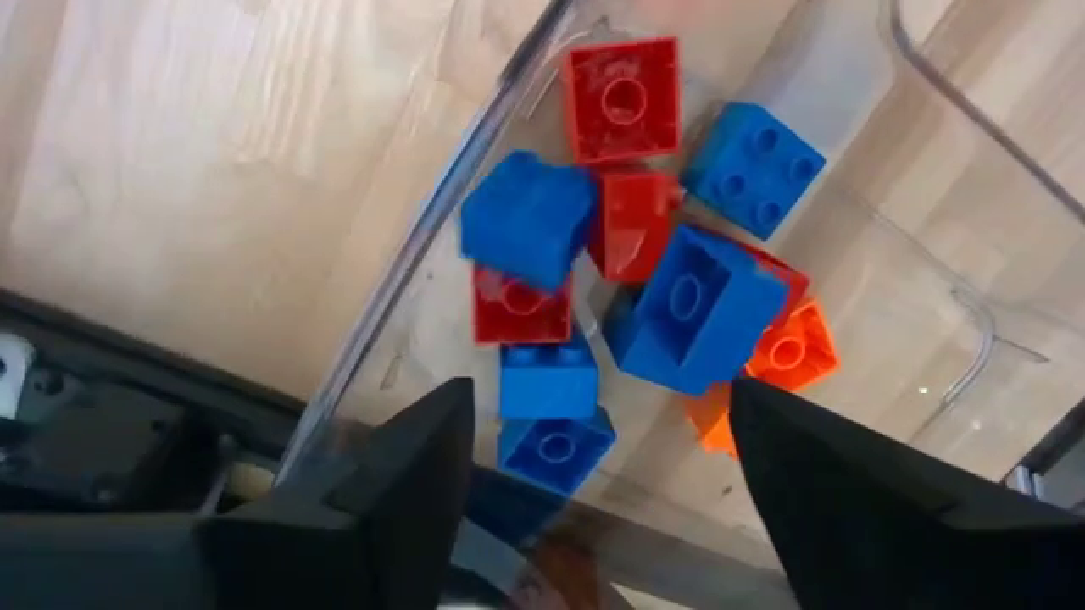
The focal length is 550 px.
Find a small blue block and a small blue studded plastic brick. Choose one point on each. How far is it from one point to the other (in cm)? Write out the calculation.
Small blue block: at (751, 171), depth: about 17.3 cm
Small blue studded plastic brick: at (684, 336), depth: about 15.6 cm
Gap in the image plane: about 5.7 cm
Depth gap = 17.3 - 15.6 = 1.7 cm
Straight-line distance = sqrt(gap in the image plane^2 + depth gap^2) = sqrt(5.7^2 + 1.7^2) = 5.9 cm
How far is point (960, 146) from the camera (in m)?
0.20
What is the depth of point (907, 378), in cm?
23.9
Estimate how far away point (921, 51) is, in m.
0.18
